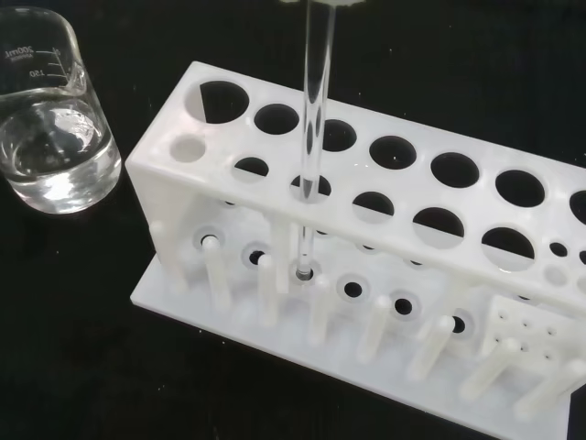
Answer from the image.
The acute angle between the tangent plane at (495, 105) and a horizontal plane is 0°.
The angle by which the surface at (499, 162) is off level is 3°.
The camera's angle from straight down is 32°.
